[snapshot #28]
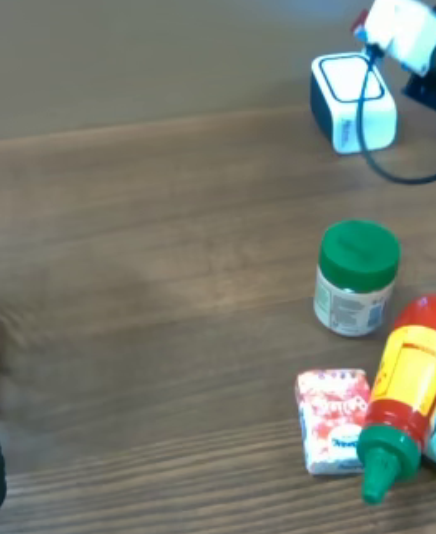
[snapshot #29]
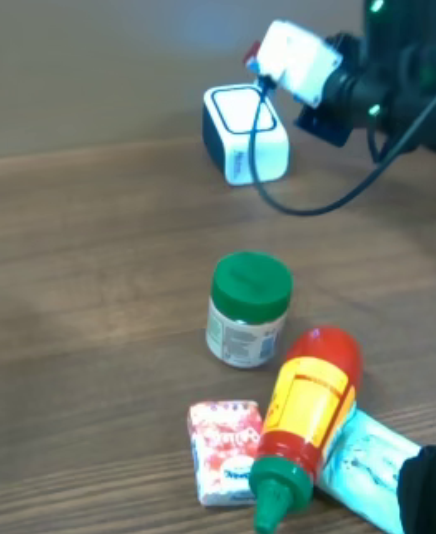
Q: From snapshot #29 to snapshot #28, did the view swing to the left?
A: yes
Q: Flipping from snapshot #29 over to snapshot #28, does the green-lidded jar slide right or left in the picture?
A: right
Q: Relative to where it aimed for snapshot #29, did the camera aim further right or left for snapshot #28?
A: left
